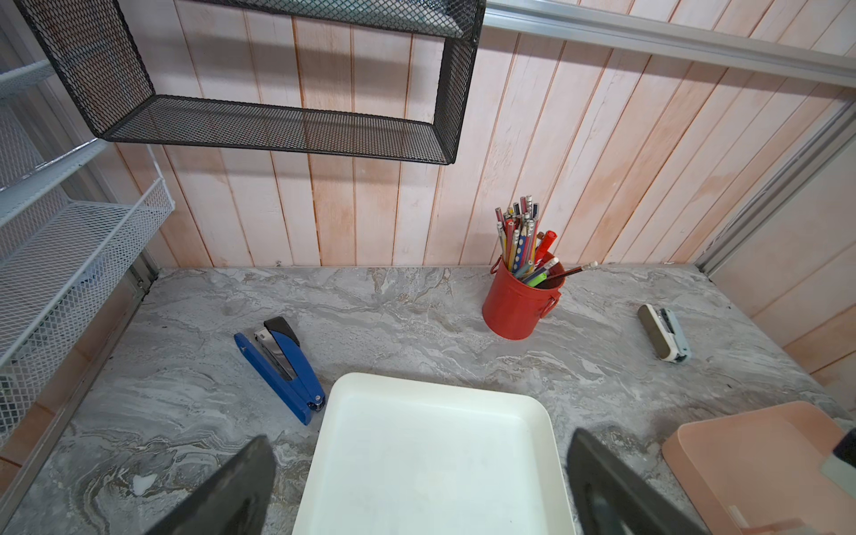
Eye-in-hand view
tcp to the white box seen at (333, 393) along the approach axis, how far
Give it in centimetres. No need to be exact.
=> 19 cm
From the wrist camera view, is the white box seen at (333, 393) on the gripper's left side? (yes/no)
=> yes
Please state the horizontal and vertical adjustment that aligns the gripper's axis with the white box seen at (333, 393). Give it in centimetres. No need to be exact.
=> left by 10 cm, down by 19 cm
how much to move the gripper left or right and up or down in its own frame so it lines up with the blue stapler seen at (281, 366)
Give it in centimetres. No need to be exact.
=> left by 18 cm, down by 18 cm
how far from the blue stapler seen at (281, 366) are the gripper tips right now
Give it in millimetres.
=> 343 mm
